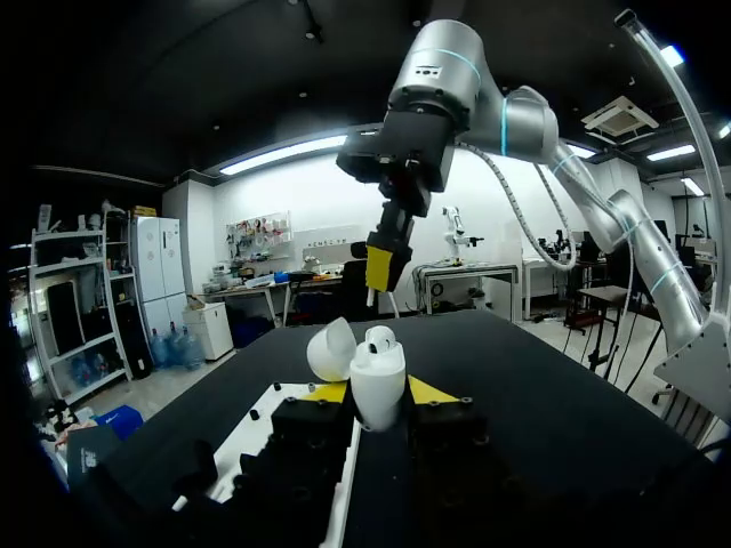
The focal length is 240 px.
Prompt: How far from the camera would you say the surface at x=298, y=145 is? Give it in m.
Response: 2.493

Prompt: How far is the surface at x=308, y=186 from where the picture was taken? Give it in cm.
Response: 305.4

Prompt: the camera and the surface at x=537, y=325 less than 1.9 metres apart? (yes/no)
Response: no

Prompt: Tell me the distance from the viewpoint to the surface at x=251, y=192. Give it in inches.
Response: 121.7

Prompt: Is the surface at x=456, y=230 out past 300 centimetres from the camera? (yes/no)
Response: no

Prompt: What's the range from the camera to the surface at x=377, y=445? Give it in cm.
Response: 21.9

